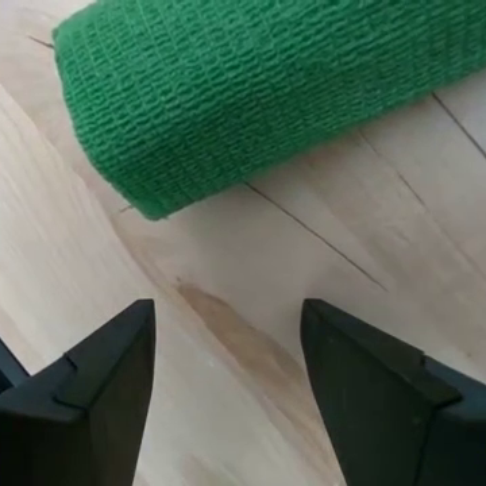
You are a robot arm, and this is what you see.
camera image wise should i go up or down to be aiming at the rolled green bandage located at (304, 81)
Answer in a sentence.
To line up on the rolled green bandage located at (304, 81), the camera view shows the gripper should go up.
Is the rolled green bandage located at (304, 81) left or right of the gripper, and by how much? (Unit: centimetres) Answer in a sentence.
Seen from the wrist camera, the rolled green bandage located at (304, 81) is offset from the fingertips by 0.8cm to the right.
